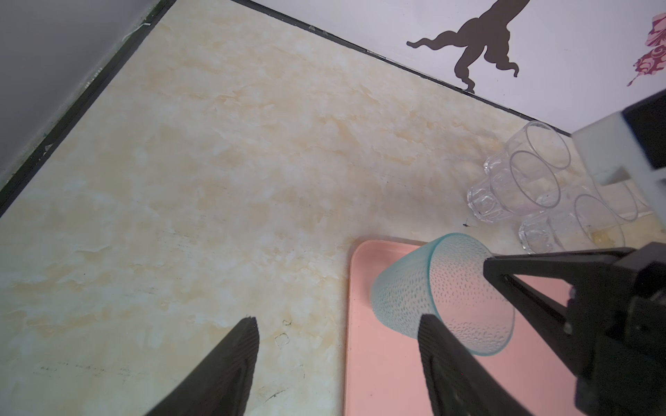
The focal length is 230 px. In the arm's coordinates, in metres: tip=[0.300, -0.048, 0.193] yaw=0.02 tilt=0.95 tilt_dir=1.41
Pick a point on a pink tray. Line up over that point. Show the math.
Pink tray: at (385, 382)
Spot straight below the gripper: (293, 325)
Error right in the image ≈ 0.103 m
Error up in the image ≈ -0.053 m
Image right, in the arm's axes = (cos(yaw), sin(yaw)) = (cos(0.02), sin(0.02)) = (1.000, 0.020)
Image up, in the arm's axes = (-sin(yaw), cos(yaw)) = (-0.020, 1.000)
Move = error right × image right + error up × image up = 0.103 × (1.000, 0.020) + (-0.053) × (-0.020, 1.000) = (0.104, -0.051) m
Goal = tip + move = (0.300, -0.048) + (0.104, -0.051) = (0.404, -0.099) m
Distance to move = √(0.104² + (-0.051)²) = 0.116 m
Lined up to begin with (within 0.02 m)? 0.116 ≥ 0.02, so no
